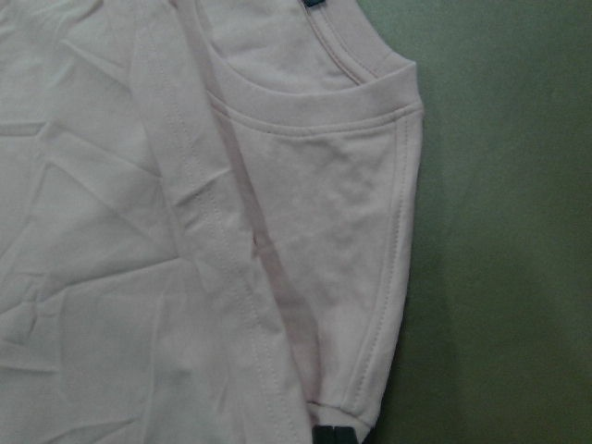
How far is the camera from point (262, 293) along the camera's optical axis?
0.185 metres

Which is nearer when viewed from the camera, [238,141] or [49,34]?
[238,141]

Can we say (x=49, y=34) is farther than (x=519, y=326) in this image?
Yes

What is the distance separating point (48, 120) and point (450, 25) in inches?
8.06

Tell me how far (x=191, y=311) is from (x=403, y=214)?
0.342ft

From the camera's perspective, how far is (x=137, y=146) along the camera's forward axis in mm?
211

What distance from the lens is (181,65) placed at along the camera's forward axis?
0.207 m

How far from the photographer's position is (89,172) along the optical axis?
21.3 centimetres

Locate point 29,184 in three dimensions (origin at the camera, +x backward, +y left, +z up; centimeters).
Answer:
(-21.8, 13.7, 1.8)

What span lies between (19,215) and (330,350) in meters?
0.169

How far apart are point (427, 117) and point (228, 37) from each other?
0.345 ft

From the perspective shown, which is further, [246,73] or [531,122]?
[246,73]

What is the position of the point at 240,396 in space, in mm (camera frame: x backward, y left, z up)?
(-178, 24, -73)

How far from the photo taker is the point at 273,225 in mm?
195

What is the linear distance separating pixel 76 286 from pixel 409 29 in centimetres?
20.0

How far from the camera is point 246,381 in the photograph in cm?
17.8

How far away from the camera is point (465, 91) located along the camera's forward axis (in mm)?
191

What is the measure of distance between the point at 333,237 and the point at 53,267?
0.451ft

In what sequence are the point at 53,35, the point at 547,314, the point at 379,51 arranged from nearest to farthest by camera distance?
the point at 547,314, the point at 379,51, the point at 53,35

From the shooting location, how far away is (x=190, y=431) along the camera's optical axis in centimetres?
18.7

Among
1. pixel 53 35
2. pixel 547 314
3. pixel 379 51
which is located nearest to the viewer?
pixel 547 314

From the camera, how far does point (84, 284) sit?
0.672 ft

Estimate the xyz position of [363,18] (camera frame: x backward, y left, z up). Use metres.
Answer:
(-0.203, -0.032, 0.096)
